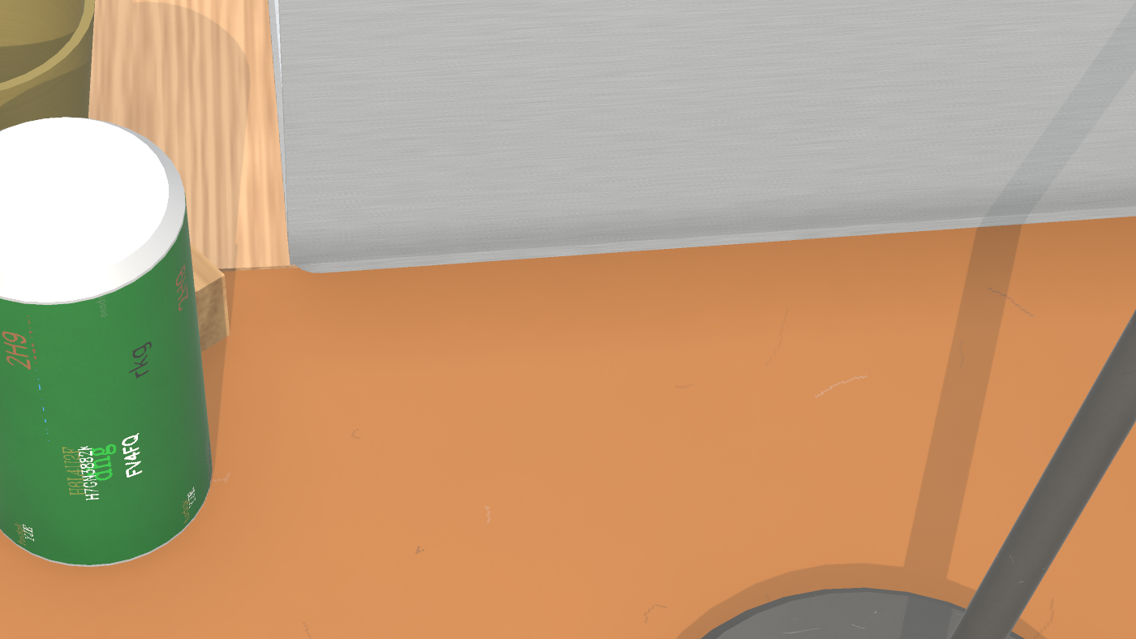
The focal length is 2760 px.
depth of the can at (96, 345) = 711mm
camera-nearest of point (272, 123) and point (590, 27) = point (590, 27)
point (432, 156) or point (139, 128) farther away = point (139, 128)
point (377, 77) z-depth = 718mm
